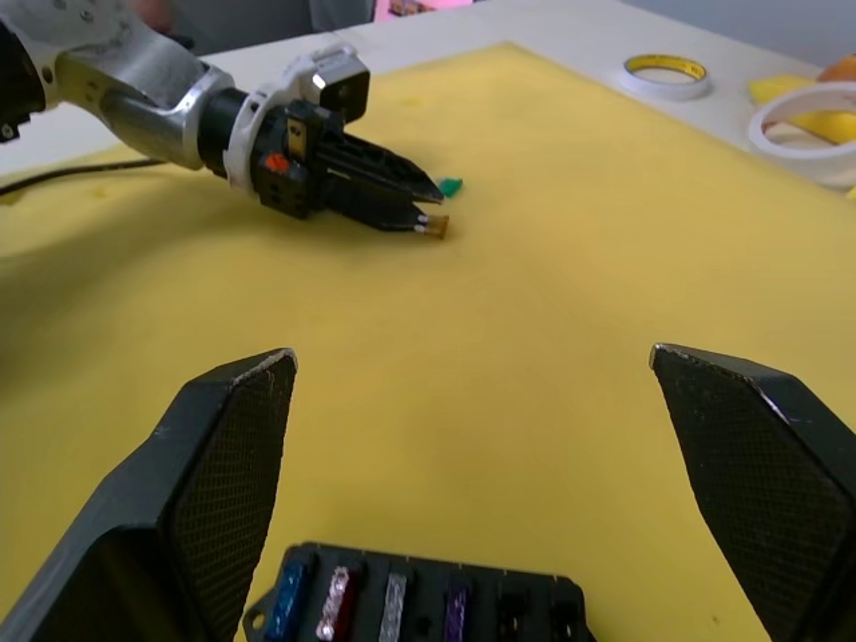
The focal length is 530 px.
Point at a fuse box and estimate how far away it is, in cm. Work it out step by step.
Pixel: (416, 594)
Endpoints: (268, 591), (582, 591)
Apparent size = 582 - 268 = 314 px
Real size ~ 9.6 cm
Distance = focal length * real size / apparent size = 530 * 9.6 / 314 = 16.2 cm
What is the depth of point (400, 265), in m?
0.30
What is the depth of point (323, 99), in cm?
30.5
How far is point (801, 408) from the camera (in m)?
0.07
